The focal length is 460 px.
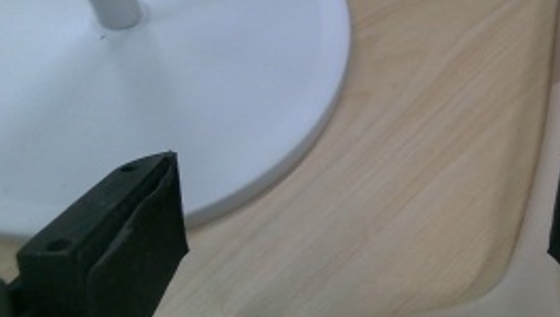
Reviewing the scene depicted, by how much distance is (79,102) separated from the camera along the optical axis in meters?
0.193

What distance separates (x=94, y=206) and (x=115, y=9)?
0.148 meters

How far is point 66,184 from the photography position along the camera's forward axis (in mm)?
175

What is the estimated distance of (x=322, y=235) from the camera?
177mm

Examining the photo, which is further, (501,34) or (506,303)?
(501,34)

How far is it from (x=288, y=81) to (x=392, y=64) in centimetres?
5.5

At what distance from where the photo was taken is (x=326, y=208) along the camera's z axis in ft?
0.597

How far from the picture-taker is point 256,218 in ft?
0.589

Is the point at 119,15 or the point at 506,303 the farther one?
the point at 119,15

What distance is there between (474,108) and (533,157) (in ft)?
0.111

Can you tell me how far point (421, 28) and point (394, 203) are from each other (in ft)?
0.331

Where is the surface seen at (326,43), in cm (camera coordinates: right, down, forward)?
(2.2, -5.3, 20.8)

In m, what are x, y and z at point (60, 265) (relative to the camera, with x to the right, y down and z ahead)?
(-0.029, 0.014, 0.064)

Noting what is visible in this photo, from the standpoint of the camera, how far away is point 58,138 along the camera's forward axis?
0.184 meters

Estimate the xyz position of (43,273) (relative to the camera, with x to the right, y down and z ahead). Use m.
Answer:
(-0.031, 0.015, 0.065)

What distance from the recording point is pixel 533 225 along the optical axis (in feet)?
0.573

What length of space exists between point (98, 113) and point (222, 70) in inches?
2.08

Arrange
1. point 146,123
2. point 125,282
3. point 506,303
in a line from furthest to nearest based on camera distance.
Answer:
point 146,123 → point 506,303 → point 125,282

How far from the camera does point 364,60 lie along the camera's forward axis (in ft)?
0.716

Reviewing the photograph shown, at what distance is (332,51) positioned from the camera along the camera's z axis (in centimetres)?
20.5

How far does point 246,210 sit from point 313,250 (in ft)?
0.100

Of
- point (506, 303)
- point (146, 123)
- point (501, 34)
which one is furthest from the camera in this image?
point (501, 34)

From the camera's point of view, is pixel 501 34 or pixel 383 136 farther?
pixel 501 34
